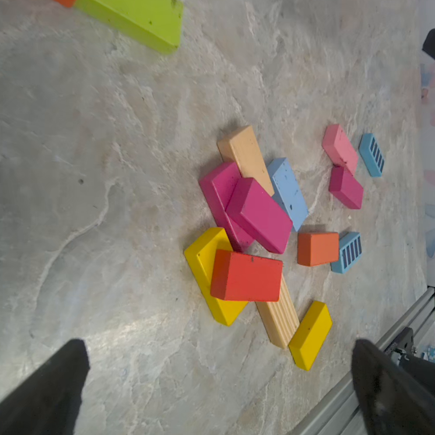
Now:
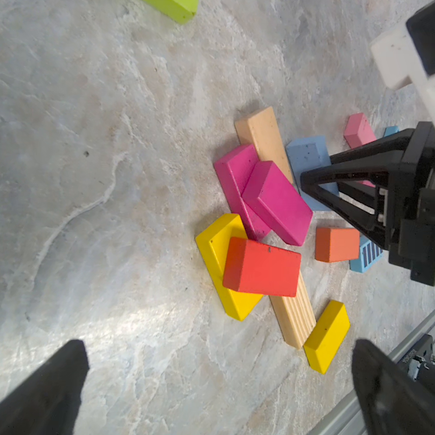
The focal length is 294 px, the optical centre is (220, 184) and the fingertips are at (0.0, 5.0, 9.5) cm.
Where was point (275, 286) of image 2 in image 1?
[259, 293]
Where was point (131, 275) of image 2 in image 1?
[125, 290]
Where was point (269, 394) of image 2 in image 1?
[257, 393]
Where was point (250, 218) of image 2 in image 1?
[234, 231]
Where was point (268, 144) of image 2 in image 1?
[249, 161]
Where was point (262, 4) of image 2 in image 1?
[240, 29]
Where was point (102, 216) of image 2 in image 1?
[97, 238]
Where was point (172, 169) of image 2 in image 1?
[161, 189]
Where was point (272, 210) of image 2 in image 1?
[255, 222]
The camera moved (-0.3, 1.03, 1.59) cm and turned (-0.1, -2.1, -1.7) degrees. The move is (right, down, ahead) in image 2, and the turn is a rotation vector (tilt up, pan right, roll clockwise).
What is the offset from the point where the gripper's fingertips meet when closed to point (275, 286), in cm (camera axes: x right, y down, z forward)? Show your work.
Same point in image 1: (259, 293)
Lens distortion: small
Without the rotation = (259, 293) rotated by (0.1, 2.1, 1.7) degrees = (267, 294)
Shift in x = 267 - 275 = -8 px, too small to triangulate
Estimated depth ≈ 19.4 cm
Right of the camera ≈ 3.7 cm
Down from the camera ≈ 6.3 cm
Offset = (right, down, depth) - fingertips = (3.7, 6.3, 19.4) - (0.0, 5.0, 9.5) = (3.7, 1.3, 9.9) cm
Between the fingers? no
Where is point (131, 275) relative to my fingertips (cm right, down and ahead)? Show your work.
Same point in image 1: (125, 290)
Lens distortion: small, but non-square pixels can throw off triangulation
Estimated depth ≈ 16.0 cm
Right of the camera ≈ -4.8 cm
Down from the camera ≈ 4.6 cm
Offset = (right, down, depth) - fingertips = (-4.8, 4.6, 16.0) - (0.0, 5.0, 9.5) = (-4.8, -0.4, 6.5) cm
Between the fingers? no
